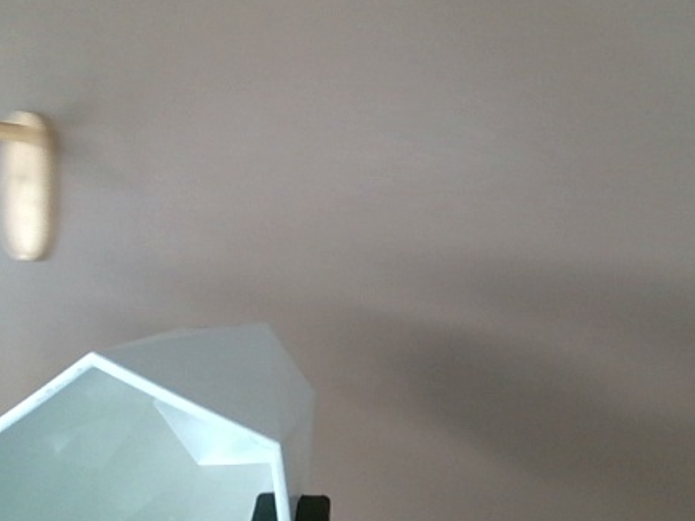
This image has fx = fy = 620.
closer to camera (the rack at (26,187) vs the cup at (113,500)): the cup
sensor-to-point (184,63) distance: 0.66 m
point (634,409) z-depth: 0.38 m
